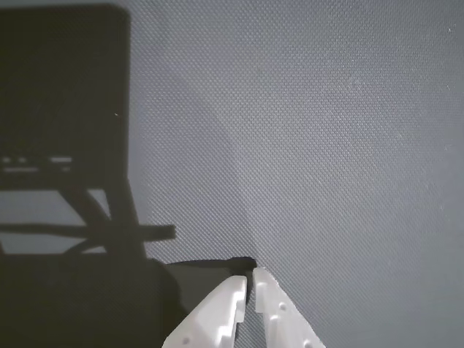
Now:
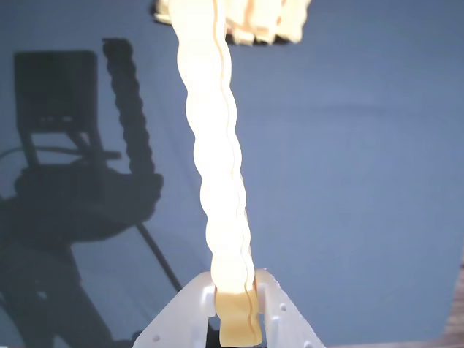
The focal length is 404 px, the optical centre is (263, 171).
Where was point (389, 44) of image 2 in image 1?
out of view
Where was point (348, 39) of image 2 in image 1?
out of view
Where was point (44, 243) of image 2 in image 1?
out of view
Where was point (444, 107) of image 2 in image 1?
out of view
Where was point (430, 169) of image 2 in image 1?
out of view
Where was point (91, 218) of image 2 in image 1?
out of view
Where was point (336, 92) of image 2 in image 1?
out of view
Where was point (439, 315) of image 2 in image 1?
out of view
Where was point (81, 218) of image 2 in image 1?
out of view
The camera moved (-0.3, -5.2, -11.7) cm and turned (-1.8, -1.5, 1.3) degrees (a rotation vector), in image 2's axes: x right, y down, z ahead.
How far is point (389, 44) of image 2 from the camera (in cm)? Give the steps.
Match in image 1: out of view, so can't triangulate
Estimated depth: about 22.2 cm
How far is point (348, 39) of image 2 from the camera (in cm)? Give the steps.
Match in image 1: out of view, so can't triangulate
Estimated depth: about 22.0 cm
